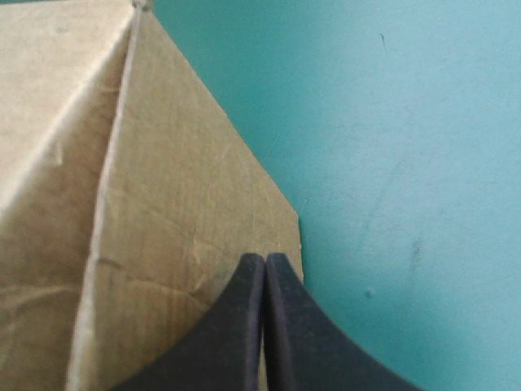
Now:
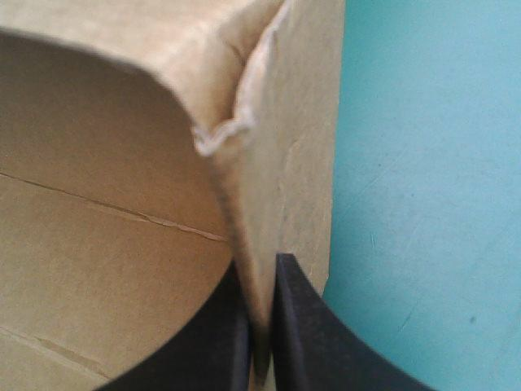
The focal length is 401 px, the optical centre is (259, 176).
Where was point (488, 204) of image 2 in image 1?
[363, 171]
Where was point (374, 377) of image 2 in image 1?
on the gripper
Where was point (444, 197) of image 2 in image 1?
[322, 174]
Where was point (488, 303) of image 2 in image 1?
[379, 272]
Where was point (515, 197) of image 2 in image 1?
[388, 158]
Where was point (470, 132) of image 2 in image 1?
[335, 102]
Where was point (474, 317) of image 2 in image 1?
[368, 290]
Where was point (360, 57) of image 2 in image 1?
[223, 51]
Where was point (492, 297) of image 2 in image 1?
[383, 265]
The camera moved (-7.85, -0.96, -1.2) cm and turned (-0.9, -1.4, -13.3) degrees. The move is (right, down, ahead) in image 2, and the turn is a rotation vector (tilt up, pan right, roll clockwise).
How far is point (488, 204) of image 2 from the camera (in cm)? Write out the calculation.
Same point in image 1: (363, 171)
Lens distortion: small
Corrected for the turn = (363, 171) rotated by (0.9, 1.4, 13.3) degrees = (372, 190)
Shift in x = 372 - 488 = -116 px
Pixels from centre = 372 - 259 = 113 px
Depth = (focal length * move right - pixels from centre * move ahead) / shift = (401 * (-7.85) - 113 * (-1.2)) / (-116) = (-3147.85 - (-135.6)) / (-116) = -3012.25 / (-116) = 26.0 cm
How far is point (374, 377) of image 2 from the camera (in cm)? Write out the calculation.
Same point in image 1: it moves with the camera, so can't triangulate
Estimated depth: about 6.3 cm
